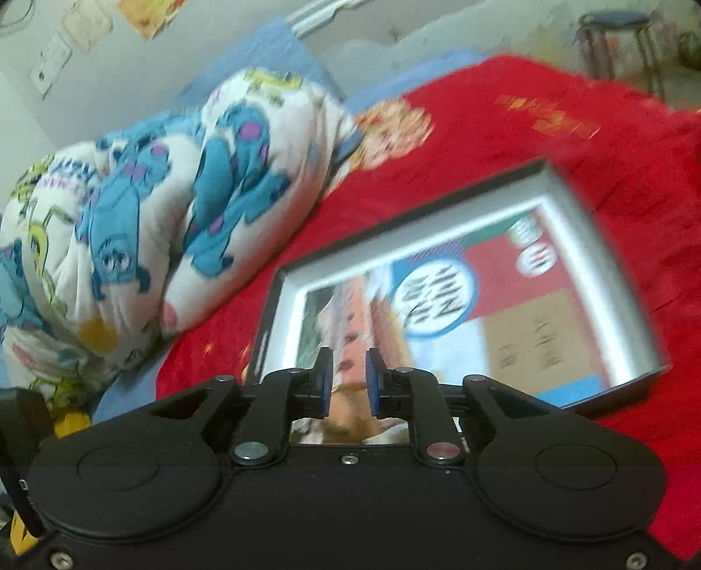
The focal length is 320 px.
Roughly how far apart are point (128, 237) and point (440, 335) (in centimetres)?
46.7

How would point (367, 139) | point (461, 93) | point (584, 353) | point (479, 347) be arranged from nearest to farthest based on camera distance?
point (584, 353)
point (479, 347)
point (461, 93)
point (367, 139)

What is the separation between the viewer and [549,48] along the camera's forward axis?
90.8 cm

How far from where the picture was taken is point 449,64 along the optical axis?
732 millimetres

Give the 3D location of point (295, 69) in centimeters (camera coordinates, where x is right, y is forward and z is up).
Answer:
(-18.8, 98.1, 72.7)

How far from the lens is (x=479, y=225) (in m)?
0.292

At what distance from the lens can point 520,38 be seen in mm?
898

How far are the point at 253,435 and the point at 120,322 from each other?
53.8cm

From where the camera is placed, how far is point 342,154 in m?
0.585

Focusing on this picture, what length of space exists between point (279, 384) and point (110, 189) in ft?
1.810

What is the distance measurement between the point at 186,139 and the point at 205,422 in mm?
595

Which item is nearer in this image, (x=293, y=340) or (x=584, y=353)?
(x=584, y=353)

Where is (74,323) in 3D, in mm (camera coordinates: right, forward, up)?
(-462, 401, -80)

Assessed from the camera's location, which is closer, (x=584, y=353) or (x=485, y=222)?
(x=584, y=353)

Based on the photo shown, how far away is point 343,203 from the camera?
487 mm

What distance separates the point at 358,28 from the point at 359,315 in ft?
3.540

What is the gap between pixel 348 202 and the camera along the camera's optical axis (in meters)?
0.482

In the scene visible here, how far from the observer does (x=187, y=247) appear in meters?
0.492

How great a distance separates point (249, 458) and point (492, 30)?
4.581 feet

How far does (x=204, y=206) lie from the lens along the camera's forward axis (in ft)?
1.481

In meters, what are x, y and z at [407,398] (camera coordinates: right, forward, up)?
(0.017, 0.089, -0.035)

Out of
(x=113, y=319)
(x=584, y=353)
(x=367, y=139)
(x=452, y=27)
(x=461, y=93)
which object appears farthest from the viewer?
(x=452, y=27)

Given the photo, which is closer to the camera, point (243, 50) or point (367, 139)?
point (367, 139)
